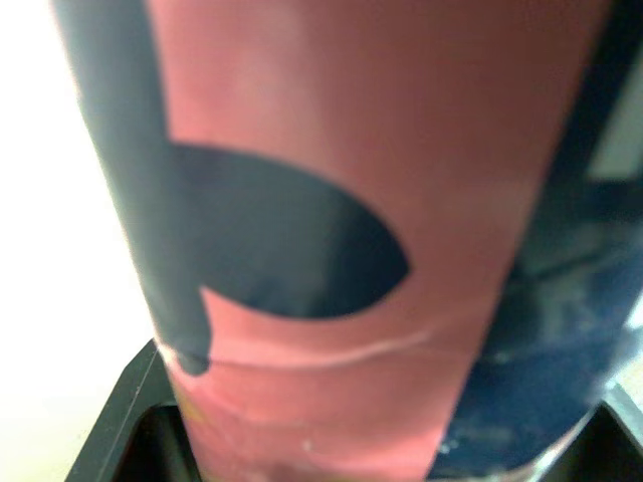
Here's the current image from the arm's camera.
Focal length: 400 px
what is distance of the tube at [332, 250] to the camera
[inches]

about 1.7 in

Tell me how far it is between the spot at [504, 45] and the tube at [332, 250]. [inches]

about 1.0 in

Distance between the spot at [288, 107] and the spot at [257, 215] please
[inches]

about 0.5 in

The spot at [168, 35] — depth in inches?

about 1.5 in

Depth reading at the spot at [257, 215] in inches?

about 1.7 in

